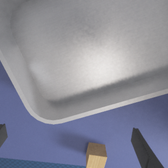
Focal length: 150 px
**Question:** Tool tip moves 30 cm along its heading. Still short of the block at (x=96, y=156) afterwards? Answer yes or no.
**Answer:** no

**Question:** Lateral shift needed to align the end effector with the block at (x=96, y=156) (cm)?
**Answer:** right by 3.8

